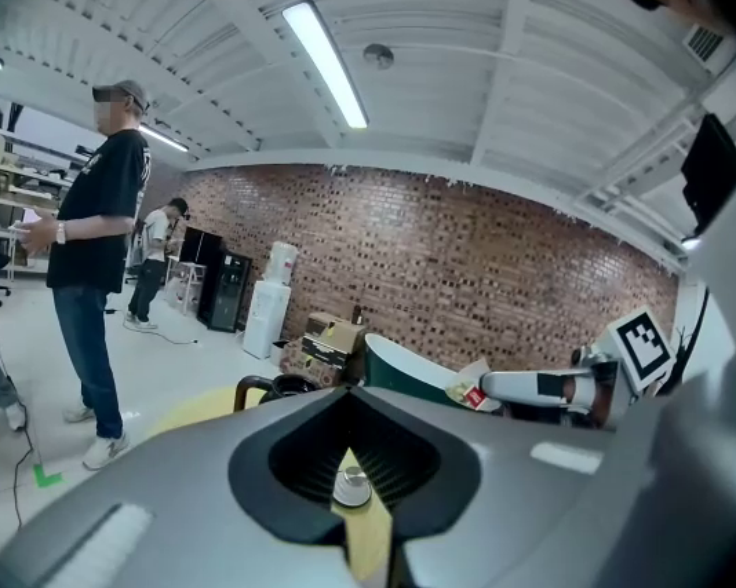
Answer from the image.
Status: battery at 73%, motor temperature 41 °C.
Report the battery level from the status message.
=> 73%
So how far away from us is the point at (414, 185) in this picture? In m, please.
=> 2.10
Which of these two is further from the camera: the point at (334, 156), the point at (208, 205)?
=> point at (208, 205)
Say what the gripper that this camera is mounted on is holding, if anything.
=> Nothing visible
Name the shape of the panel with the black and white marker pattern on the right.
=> Square
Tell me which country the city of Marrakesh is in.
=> Marrakesh is in Morocco.
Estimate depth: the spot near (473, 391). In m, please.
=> 0.19
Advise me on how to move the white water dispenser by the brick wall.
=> Take the bottle off the top first, then keep the dispenser upright as you move it.
